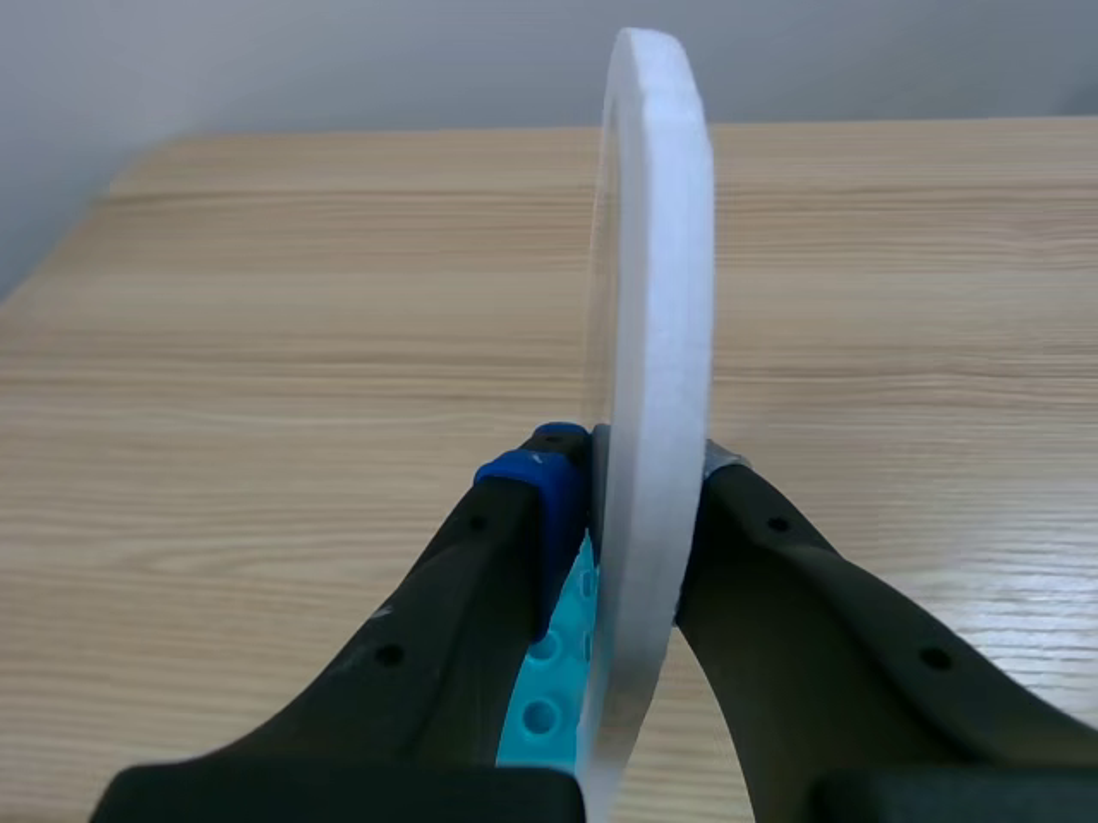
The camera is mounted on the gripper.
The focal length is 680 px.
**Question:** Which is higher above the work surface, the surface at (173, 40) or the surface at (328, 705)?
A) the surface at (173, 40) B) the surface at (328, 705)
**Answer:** B

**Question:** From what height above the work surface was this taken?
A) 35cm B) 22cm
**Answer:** B

